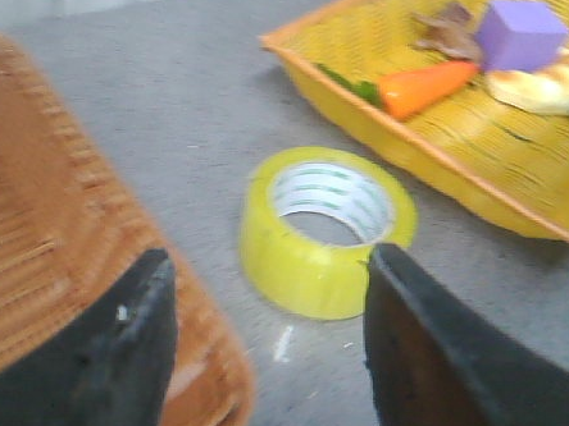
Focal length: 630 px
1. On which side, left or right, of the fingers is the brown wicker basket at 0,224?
left
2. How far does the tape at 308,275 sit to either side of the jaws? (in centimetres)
right 2.6 cm
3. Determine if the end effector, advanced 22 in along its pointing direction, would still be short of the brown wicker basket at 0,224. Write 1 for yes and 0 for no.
0
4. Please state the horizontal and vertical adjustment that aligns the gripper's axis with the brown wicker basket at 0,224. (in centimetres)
left 16.3 cm / down 11.5 cm
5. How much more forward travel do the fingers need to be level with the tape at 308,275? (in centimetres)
22.6 cm
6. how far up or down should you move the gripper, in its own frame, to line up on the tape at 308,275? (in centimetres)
down 13.5 cm
